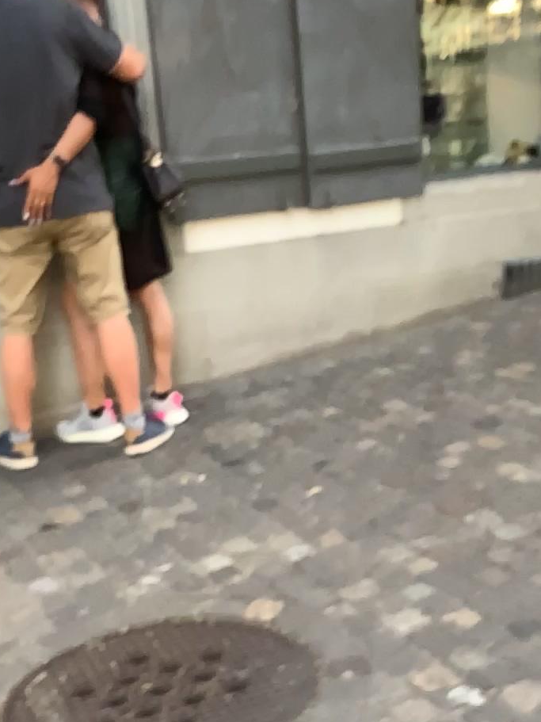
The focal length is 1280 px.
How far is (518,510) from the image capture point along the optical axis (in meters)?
3.54

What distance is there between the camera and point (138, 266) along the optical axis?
15.3 ft

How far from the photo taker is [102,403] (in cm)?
464

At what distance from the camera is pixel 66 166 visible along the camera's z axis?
4.36 meters

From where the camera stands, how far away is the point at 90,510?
3.95 m

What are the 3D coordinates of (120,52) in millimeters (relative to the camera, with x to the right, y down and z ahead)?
(-499, -1016, 4408)

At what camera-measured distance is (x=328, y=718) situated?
2561 millimetres

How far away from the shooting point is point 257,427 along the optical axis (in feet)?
14.9

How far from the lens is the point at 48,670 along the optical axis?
9.52ft

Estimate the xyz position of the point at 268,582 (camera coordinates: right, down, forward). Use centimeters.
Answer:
(0, 57, 328)

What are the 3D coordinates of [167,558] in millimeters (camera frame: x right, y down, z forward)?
(-285, 546, 3512)

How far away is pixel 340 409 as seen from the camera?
182 inches
